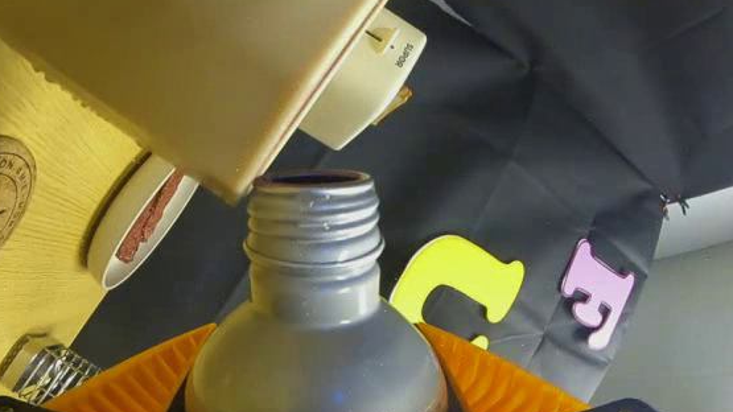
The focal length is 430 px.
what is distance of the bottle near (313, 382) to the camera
8.6 cm.
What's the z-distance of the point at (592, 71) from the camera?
97.9 cm.
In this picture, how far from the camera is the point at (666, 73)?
90.5 cm.
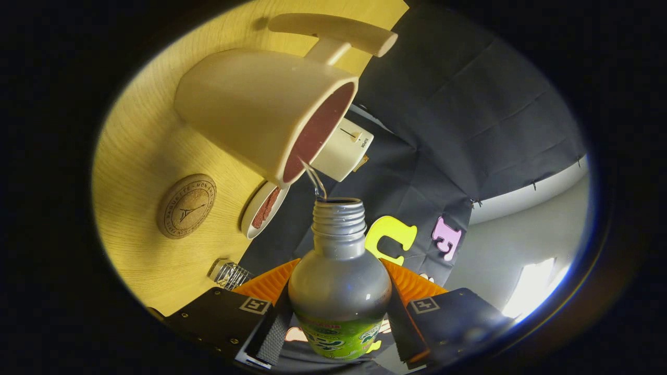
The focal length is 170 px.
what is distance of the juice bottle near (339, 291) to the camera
7.7 cm.
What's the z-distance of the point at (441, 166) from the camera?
104.3 cm.
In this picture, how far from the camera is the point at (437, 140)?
89.4 cm.
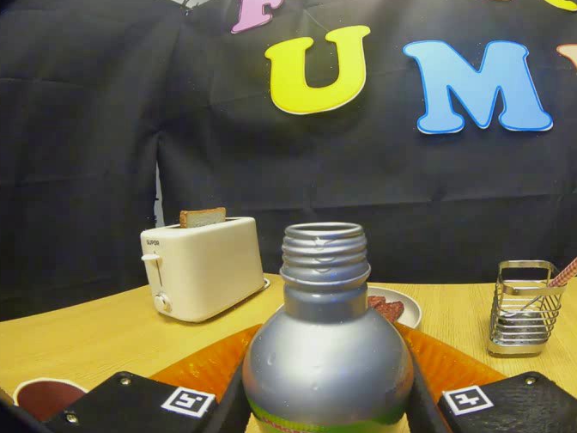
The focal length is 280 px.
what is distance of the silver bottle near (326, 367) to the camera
7.7 cm.
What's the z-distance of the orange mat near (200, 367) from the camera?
9.6 cm.
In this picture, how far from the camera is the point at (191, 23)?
93.8 cm.
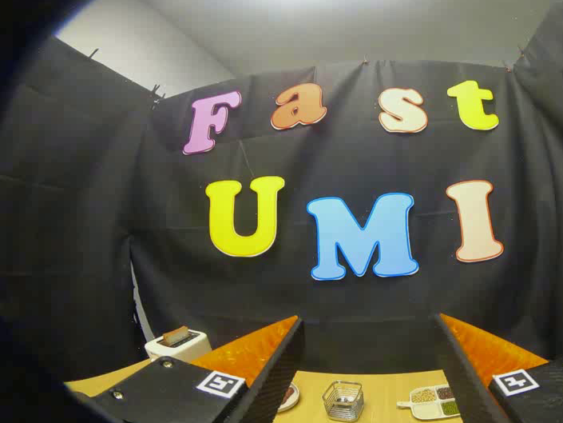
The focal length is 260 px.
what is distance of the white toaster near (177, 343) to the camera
65.3 cm.
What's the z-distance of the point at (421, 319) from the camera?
64.9 cm.
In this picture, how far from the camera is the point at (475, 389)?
5.0 cm.
